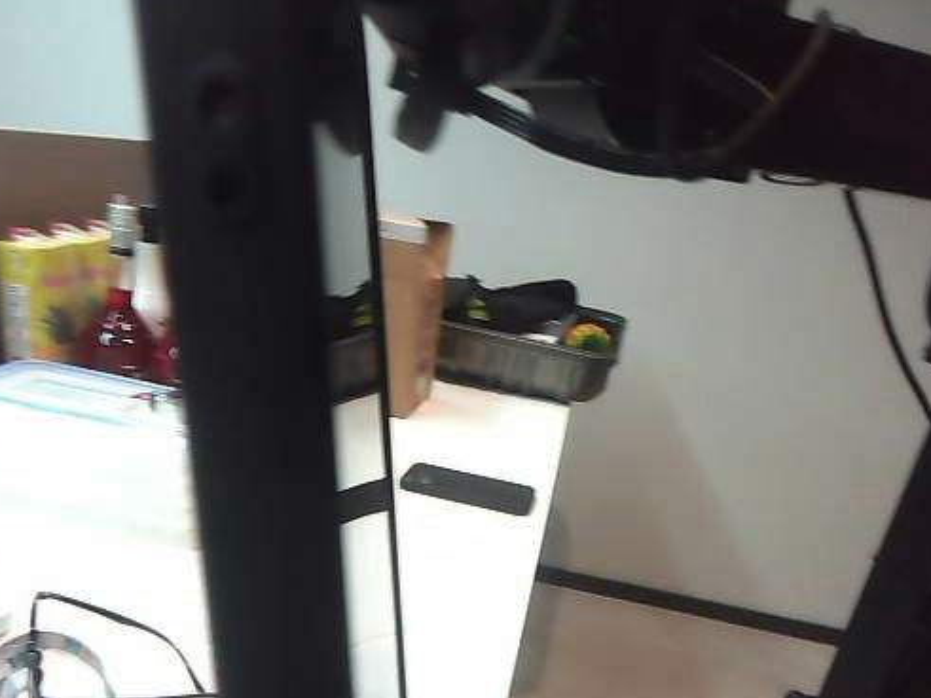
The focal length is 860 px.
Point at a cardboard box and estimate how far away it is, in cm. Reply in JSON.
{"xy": [414, 247], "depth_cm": 124.5}
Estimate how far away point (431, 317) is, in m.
1.371
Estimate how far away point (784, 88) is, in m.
0.279
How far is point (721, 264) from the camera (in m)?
2.115
